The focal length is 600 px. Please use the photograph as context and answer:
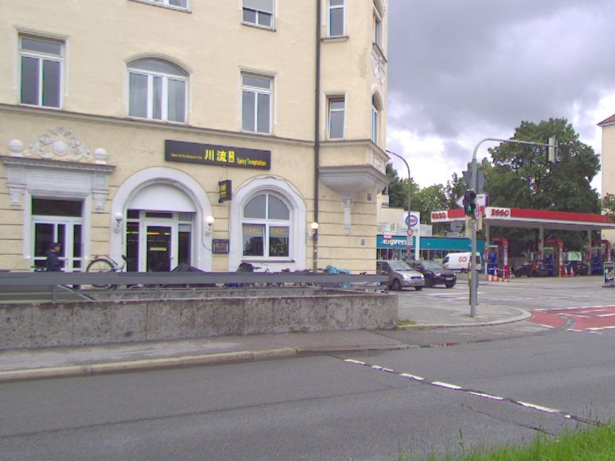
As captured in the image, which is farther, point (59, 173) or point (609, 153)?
point (609, 153)

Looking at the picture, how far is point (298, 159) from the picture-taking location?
21.3 m

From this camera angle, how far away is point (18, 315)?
382 inches

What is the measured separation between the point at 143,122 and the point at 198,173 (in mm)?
2195

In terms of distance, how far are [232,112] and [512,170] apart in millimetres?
59069

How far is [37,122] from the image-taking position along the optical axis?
1765 centimetres

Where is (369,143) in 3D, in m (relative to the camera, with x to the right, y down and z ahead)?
(2.24, -2.98, 21.64)

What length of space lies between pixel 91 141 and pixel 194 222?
12.4 feet

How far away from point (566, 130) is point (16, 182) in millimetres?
68410

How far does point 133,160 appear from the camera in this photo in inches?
740

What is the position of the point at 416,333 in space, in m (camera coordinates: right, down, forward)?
(2.19, 1.98, 11.90)

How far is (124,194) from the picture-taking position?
18.7 metres

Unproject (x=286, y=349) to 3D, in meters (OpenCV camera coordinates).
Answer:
(-0.33, 1.87, 9.88)

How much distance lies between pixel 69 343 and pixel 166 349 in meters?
1.64

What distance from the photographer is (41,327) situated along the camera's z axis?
986 cm

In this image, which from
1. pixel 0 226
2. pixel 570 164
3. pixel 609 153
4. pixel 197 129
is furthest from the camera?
pixel 570 164

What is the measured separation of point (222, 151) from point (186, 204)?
2.06m

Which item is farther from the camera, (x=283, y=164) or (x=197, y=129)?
(x=283, y=164)

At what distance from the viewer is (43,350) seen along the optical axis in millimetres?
9375

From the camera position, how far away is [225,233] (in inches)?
786

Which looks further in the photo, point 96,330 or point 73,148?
point 73,148

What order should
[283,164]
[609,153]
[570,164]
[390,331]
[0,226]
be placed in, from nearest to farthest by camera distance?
[390,331]
[0,226]
[283,164]
[609,153]
[570,164]

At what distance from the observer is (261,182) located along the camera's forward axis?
20588 millimetres
